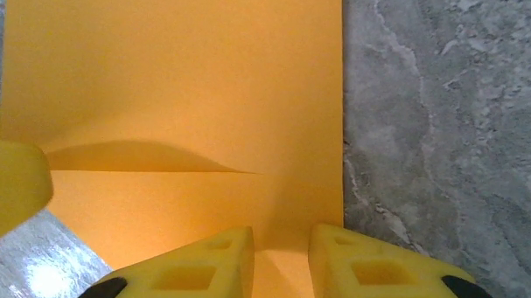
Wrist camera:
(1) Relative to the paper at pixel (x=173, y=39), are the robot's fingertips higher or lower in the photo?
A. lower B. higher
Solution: A.
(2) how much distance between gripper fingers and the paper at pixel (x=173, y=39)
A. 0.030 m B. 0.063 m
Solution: B.
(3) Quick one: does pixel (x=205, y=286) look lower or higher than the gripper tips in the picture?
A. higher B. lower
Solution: B.
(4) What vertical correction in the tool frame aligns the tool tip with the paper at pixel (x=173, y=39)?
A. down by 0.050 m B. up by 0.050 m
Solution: B.
